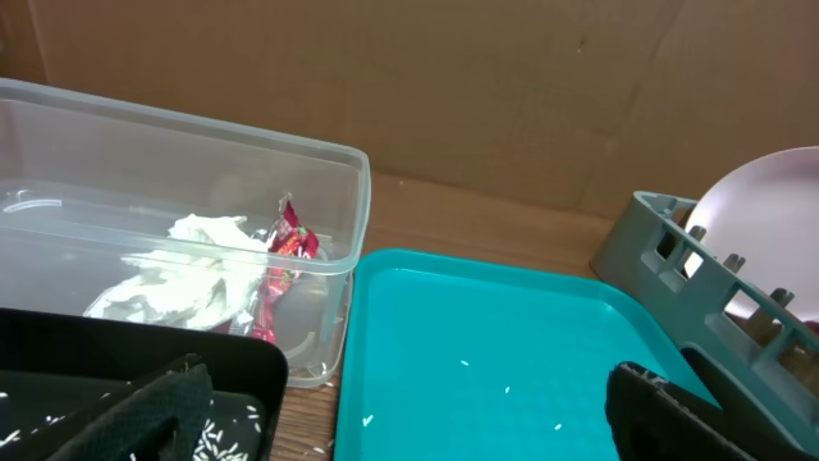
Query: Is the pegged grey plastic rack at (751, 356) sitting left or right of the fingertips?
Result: right
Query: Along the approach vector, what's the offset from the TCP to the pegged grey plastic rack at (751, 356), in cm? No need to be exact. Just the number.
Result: 18
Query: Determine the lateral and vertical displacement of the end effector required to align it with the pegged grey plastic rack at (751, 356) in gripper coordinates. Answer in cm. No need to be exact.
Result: right: 27 / down: 16
